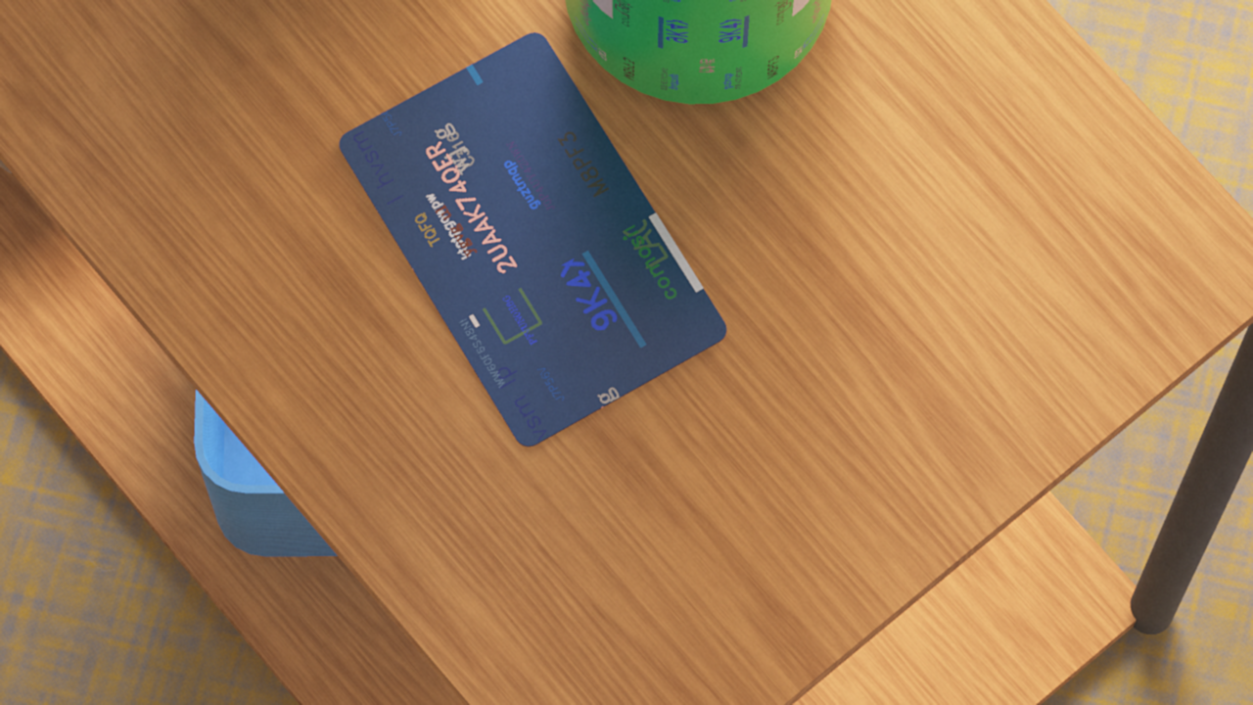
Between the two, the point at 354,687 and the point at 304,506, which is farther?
the point at 354,687

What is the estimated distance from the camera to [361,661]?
1.23 metres

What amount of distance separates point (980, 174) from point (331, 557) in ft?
1.10

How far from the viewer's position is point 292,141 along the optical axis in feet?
3.19

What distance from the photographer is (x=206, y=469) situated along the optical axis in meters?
1.18

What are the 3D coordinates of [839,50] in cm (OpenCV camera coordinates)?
(4.9, -6.9, 97.8)

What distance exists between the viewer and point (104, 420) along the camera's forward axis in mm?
1254

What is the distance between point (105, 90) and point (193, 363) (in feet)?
0.23

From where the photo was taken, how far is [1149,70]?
129.7cm

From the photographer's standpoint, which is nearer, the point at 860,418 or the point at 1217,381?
the point at 860,418

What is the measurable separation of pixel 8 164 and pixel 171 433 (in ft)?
0.95

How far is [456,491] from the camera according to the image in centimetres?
94.5

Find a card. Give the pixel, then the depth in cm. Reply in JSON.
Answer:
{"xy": [532, 239], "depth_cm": 96.3}

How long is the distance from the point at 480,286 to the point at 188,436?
1.021ft

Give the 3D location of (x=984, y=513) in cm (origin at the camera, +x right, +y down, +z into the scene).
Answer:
(7.9, 3.6, 94.3)

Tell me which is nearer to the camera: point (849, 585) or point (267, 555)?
point (849, 585)

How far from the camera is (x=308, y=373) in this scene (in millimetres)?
954

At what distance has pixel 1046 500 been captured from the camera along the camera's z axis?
124.6 centimetres
